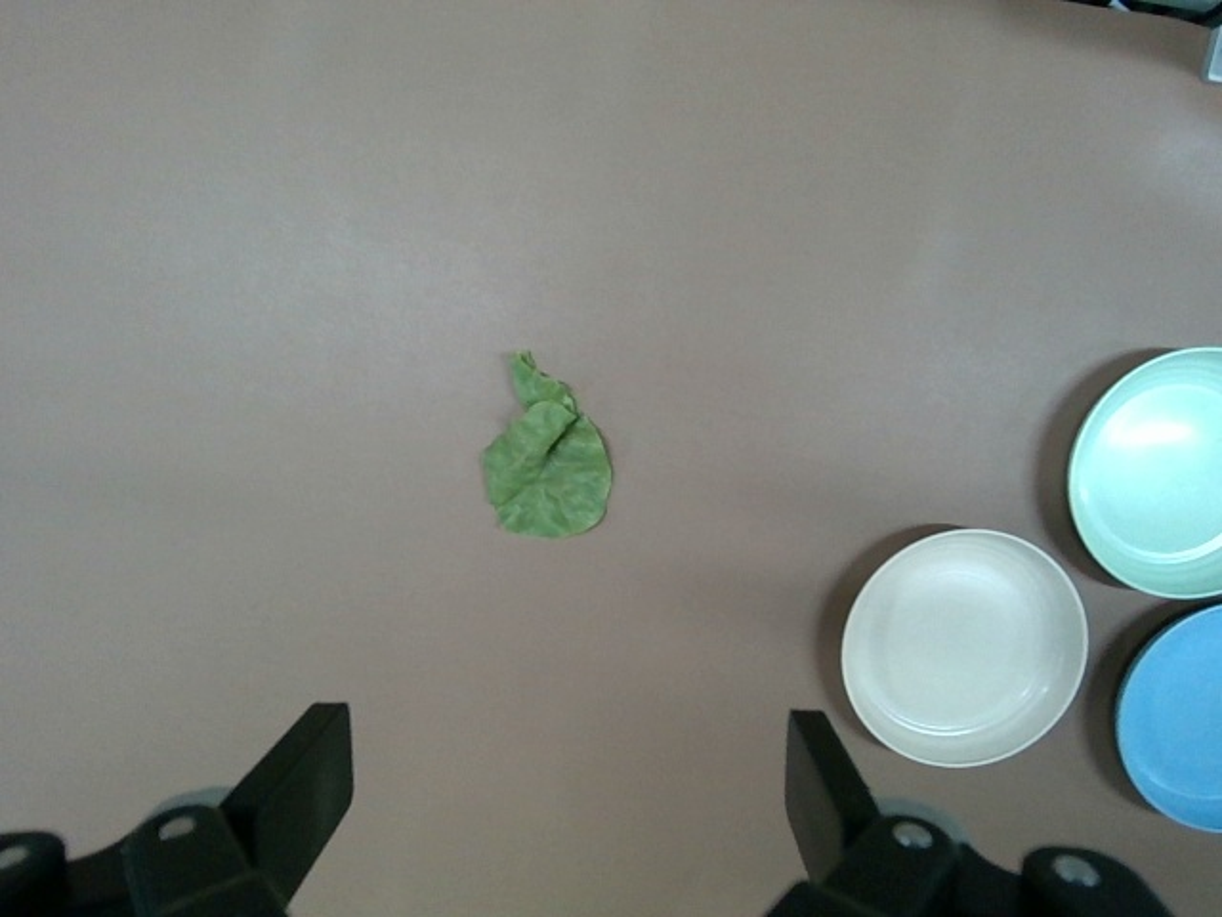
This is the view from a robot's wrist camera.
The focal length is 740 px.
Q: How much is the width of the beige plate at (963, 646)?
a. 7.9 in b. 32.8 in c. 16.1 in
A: a. 7.9 in
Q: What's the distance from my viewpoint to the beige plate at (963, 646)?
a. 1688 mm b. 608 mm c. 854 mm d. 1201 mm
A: b. 608 mm
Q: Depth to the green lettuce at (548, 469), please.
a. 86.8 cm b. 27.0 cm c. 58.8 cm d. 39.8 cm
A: c. 58.8 cm
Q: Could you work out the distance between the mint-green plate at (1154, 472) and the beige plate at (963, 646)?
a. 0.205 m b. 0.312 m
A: a. 0.205 m
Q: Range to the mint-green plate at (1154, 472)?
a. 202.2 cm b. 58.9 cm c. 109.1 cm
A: b. 58.9 cm
